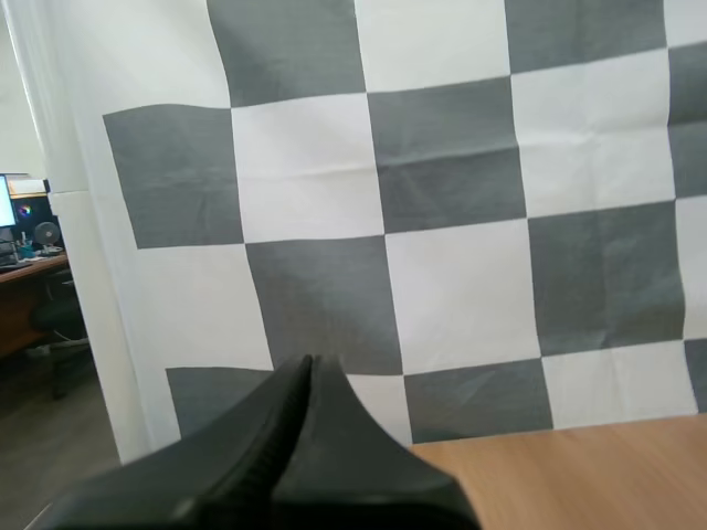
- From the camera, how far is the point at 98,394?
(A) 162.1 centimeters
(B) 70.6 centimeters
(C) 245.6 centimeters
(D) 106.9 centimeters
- C
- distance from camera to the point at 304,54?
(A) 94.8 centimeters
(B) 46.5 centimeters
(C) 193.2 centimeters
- B
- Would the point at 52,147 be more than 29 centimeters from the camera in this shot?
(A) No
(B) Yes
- B
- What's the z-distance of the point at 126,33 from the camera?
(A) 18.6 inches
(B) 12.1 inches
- A
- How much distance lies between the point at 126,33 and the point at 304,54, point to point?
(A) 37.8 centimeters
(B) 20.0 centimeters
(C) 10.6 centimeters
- B
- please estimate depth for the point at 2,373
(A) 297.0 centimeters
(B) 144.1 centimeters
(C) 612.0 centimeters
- A
